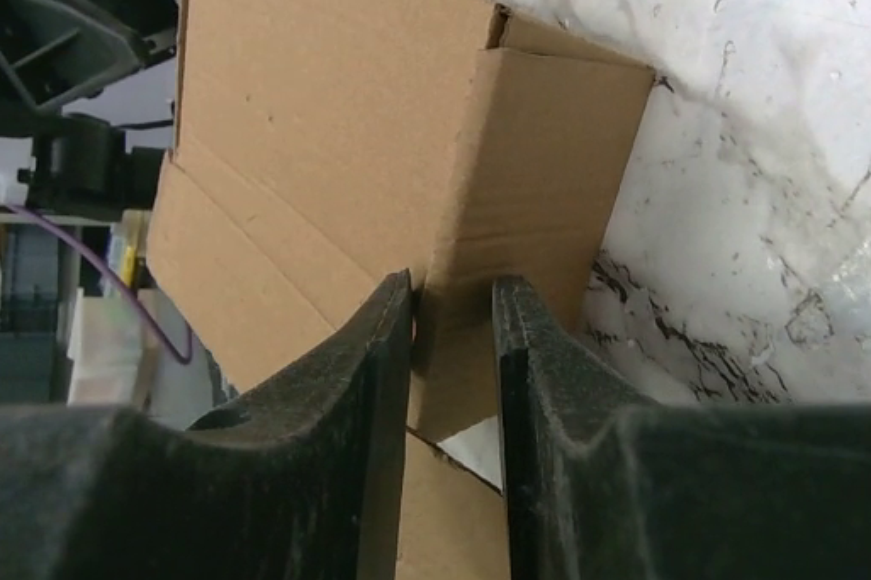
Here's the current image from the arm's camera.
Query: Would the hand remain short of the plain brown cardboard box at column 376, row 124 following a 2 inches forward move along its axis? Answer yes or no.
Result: no
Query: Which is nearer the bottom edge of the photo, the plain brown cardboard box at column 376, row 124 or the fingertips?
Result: the fingertips
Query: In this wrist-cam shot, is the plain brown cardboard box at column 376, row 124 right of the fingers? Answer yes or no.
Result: no
